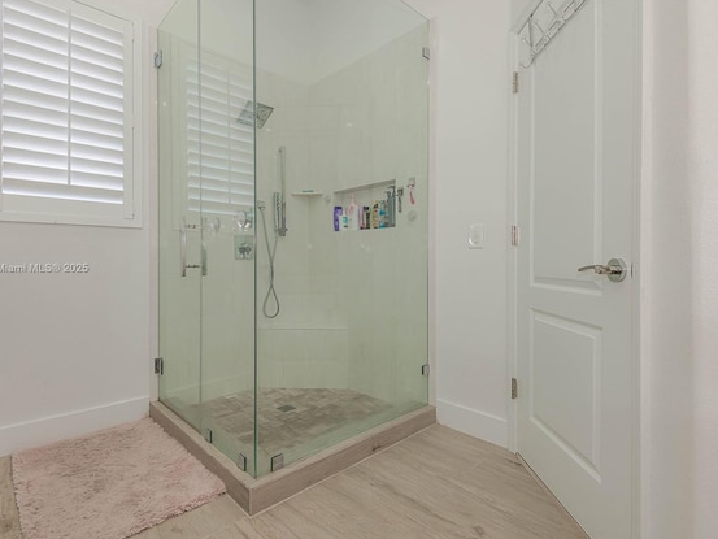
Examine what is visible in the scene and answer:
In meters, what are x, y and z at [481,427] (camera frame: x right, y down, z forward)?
(0.67, 0.88, 2.06)

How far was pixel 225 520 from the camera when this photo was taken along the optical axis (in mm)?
1327

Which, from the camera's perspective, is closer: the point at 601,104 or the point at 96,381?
the point at 601,104

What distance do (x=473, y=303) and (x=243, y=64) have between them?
1700mm

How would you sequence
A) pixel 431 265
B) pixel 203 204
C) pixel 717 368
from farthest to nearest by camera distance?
pixel 431 265 > pixel 203 204 > pixel 717 368

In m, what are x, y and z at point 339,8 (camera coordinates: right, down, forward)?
(-0.15, -1.87, 2.61)

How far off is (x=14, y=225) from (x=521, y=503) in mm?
2692

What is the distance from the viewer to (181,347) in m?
2.13

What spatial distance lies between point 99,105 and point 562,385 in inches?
108

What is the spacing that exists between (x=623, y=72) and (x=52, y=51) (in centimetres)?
261

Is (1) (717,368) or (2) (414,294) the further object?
(2) (414,294)

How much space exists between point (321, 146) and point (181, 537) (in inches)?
83.3

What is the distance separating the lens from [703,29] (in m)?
0.96

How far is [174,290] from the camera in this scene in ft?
7.13

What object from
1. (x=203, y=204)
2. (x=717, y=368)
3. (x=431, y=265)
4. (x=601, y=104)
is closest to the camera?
(x=717, y=368)

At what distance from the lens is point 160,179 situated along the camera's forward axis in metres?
2.26

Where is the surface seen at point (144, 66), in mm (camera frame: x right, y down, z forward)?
(-1343, -1266, 2203)

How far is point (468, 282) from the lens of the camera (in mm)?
2126

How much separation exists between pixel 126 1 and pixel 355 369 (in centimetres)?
268

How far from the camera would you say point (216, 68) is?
189cm

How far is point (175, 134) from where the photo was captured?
2157mm

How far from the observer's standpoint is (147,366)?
2236mm
